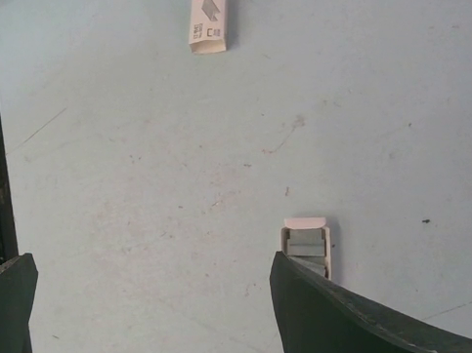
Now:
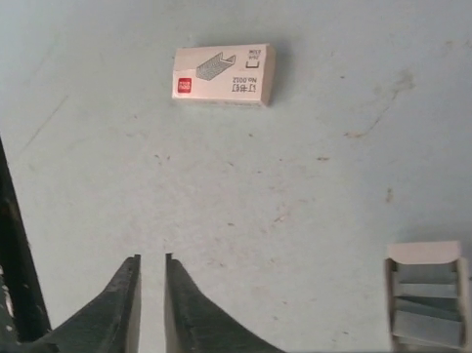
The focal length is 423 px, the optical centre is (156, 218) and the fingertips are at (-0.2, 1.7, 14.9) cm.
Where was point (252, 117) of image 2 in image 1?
[203, 134]
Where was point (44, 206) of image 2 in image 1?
[32, 189]
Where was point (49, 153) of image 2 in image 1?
[43, 149]
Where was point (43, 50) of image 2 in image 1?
[51, 73]
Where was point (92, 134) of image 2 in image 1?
[82, 137]
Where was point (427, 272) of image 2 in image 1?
[307, 239]
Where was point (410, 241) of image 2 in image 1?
[298, 217]
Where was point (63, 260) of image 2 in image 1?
[42, 232]
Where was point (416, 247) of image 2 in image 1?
[301, 219]
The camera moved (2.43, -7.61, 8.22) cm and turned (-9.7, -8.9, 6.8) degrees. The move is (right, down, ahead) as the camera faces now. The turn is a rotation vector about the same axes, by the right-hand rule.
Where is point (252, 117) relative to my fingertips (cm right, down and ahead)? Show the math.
In image 1: (203, 134)
Lens distortion: small
Without the rotation = (203, 134) rotated by (9.7, 8.9, -6.8) degrees = (260, 43)
Parallax in y = 43 - 117 = -74 px
Pixels from centre = 43 - 218 = -175 px
Depth = (focal length * move down - pixels from centre * move ahead) / parallax = (423 * (-7.61) - (-175) * 8.22) / (-74) = (-3219.03 - (-1438.5)) / (-74) = -1780.53 / (-74) = 24.1 cm
Right of the camera = (x - centre x) * depth / focal length = (252 - 156) * 24.1 / 423 = 5.5 cm
Down from the camera = (y - centre y) * depth / focal length = (117 - 218) * 24.1 / 423 = -5.8 cm
Offset = (right, down, depth) - fingertips = (5.5, -5.8, 24.1) - (-0.2, 1.7, 14.9) = (5.7, -7.5, 9.2) cm
Between the fingers? no
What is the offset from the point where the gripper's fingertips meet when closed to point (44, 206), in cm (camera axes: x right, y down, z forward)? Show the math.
In image 1: (32, 189)
Lens distortion: small
Without the rotation = (32, 189) rotated by (9.7, 8.9, -6.8) degrees = (92, 129)
Parallax in y = 129 - 206 = -77 px
Pixels from centre = 129 - 218 = -89 px
Depth = (focal length * move down - pixels from centre * move ahead) / parallax = (423 * (-7.61) - (-89) * 8.22) / (-77) = (-3219.03 - (-731.58)) / (-77) = -2487.45 / (-77) = 32.3 cm
Right of the camera = (x - centre x) * depth / focal length = (44 - 156) * 32.3 / 423 = -8.6 cm
Down from the camera = (y - centre y) * depth / focal length = (206 - 218) * 32.3 / 423 = -0.9 cm
Offset = (right, down, depth) - fingertips = (-8.6, -0.9, 32.3) - (-0.2, 1.7, 14.9) = (-8.4, -2.6, 17.4) cm
Between the fingers? no
